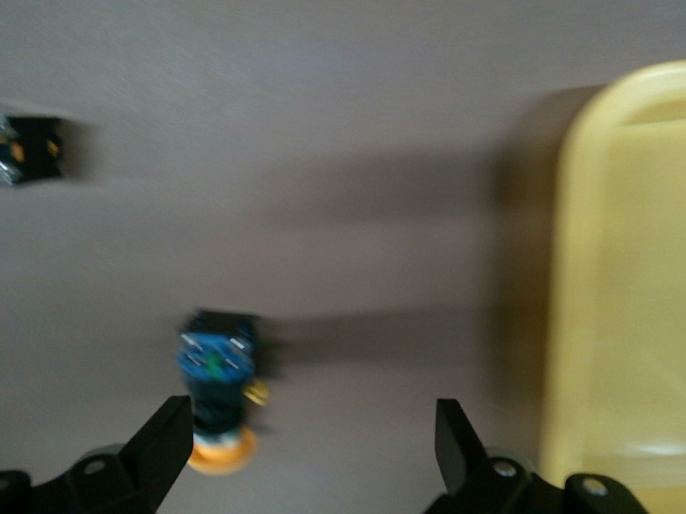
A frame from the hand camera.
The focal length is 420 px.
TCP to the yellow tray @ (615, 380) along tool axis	2.4 inches.
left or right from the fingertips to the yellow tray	Right.
